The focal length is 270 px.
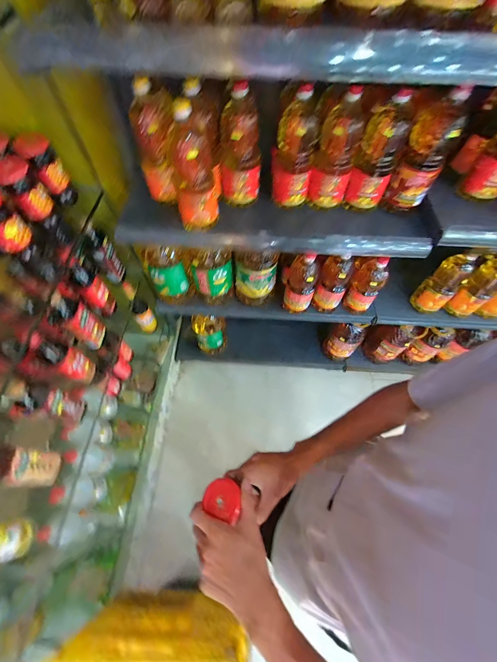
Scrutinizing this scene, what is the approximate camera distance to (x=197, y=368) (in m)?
1.566

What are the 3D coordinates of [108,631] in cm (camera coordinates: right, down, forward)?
(-29.0, 62.1, 55.5)

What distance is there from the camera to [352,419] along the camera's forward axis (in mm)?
478

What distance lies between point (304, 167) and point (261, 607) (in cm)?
86.0

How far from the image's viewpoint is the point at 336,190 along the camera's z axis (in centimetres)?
74.7

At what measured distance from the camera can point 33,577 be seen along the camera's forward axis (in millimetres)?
624

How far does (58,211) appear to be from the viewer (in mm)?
731

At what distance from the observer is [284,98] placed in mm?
685

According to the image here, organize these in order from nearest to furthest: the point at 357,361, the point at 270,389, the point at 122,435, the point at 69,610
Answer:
the point at 69,610
the point at 122,435
the point at 357,361
the point at 270,389

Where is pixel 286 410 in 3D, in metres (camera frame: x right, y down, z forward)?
(0.233, 0.484, 1.625)

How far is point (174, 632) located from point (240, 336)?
104.3 centimetres

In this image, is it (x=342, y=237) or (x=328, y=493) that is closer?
(x=328, y=493)

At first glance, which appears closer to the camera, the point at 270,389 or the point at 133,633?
the point at 133,633

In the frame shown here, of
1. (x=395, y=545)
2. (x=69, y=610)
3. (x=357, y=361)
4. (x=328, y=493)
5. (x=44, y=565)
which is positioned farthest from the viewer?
(x=357, y=361)

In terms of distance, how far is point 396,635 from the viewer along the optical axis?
0.681 ft

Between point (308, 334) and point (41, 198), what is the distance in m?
1.066

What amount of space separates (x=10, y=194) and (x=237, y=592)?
80.8 cm

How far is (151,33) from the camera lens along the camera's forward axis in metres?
0.504

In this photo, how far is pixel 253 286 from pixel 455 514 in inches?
33.72

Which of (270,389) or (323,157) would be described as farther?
(270,389)

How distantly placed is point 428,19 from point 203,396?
158.0 centimetres

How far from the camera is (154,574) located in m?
1.132

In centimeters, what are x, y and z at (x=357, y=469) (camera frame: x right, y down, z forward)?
(16.4, 20.8, 40.3)
